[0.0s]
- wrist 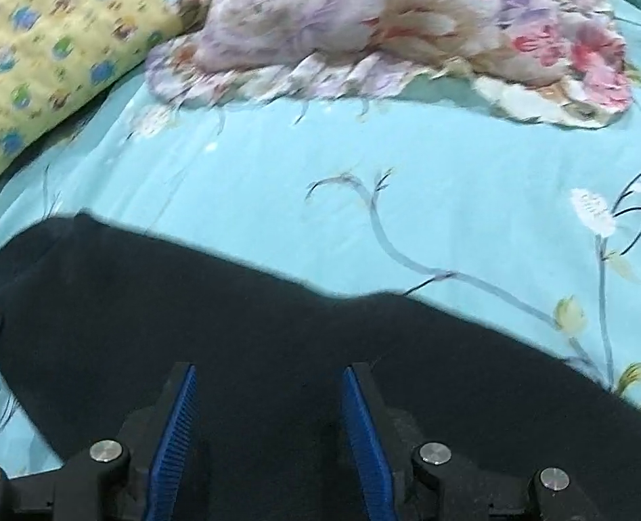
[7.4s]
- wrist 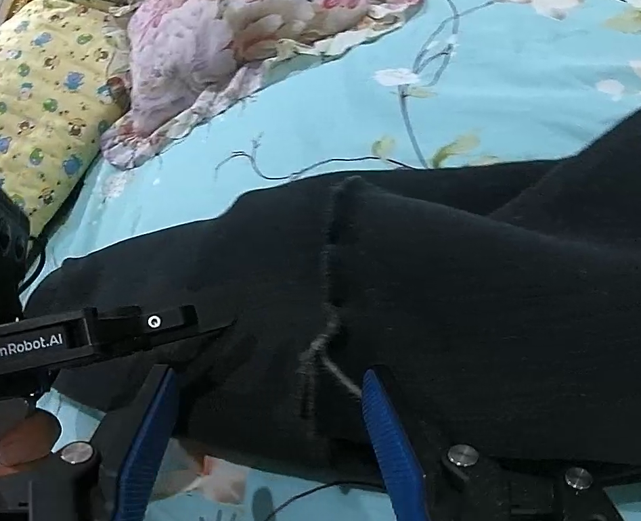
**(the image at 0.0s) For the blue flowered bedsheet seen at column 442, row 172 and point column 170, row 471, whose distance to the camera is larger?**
The blue flowered bedsheet seen at column 442, row 172

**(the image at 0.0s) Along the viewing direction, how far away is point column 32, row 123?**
Approximately 374 millimetres

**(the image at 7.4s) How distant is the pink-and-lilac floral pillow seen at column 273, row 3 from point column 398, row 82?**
Approximately 192 millimetres

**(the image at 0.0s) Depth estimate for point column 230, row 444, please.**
Approximately 146 millimetres

